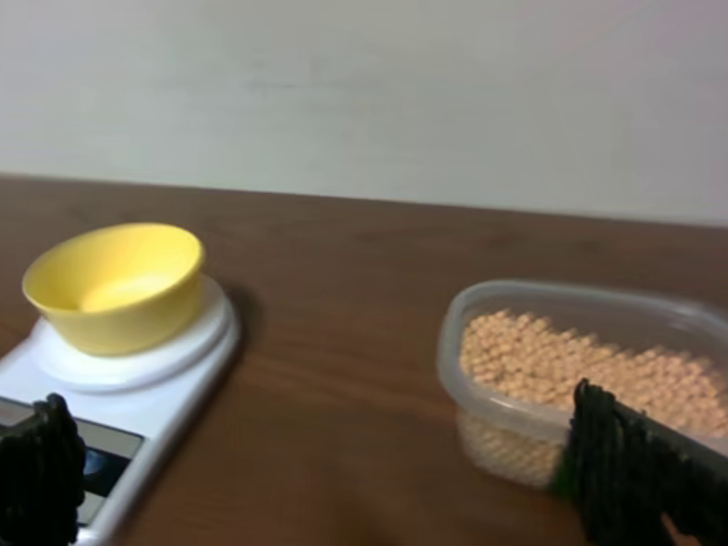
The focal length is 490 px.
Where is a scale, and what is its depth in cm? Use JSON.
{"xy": [132, 395], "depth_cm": 31.6}
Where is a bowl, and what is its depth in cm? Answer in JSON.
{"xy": [112, 285], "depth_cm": 38.5}
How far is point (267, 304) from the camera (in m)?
0.440
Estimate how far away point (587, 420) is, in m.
0.088
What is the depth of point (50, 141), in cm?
73.4
